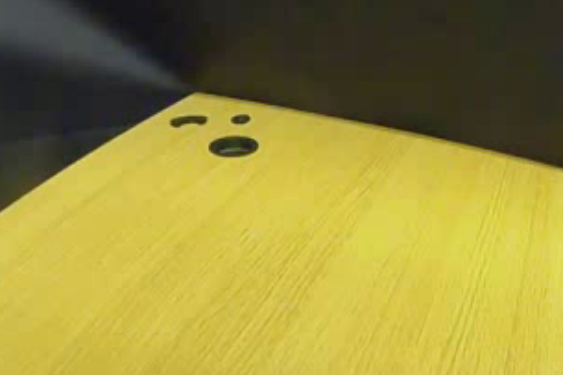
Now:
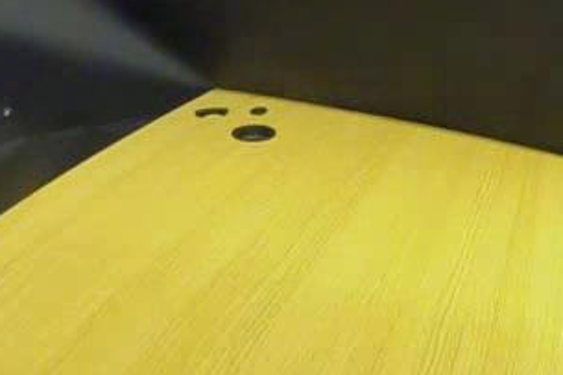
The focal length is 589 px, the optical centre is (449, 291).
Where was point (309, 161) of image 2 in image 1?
[299, 175]
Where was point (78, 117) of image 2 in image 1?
[46, 126]
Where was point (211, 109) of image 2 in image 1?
[188, 118]
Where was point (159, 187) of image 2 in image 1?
[128, 214]
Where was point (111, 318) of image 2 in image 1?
out of view
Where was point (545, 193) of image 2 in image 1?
[559, 216]
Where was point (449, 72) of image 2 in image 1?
[454, 80]
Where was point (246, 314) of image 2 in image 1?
out of view
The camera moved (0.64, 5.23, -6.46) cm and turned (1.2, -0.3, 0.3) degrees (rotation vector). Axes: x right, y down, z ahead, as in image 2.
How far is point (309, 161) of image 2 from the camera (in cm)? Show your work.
In image 1: (299, 175)
Lens distortion: too large to triangulate
Depth by eye ≈ 63.8 cm
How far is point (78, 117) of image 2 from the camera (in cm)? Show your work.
In image 1: (46, 126)
Lens distortion: too large to triangulate
Depth by eye ≈ 67.8 cm
